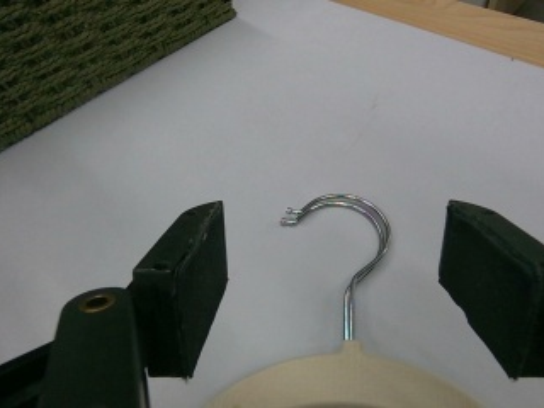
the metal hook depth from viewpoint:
177 millimeters
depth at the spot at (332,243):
181 millimeters
